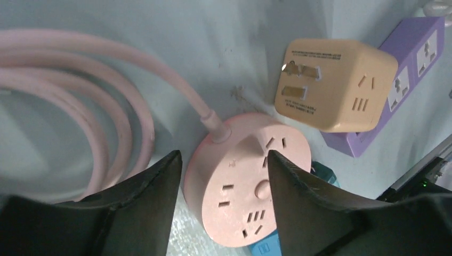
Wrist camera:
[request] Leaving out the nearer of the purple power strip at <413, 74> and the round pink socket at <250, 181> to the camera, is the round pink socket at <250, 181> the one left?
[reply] No.
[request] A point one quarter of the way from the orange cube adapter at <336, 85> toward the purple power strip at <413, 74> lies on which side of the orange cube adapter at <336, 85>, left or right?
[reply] Right.
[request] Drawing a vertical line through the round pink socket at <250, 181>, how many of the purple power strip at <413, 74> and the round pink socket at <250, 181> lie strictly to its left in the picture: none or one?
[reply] None.
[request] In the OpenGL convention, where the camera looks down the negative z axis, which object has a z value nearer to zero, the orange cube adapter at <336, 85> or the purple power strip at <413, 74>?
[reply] The orange cube adapter.
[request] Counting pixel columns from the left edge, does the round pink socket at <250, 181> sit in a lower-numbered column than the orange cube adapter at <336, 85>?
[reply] Yes.
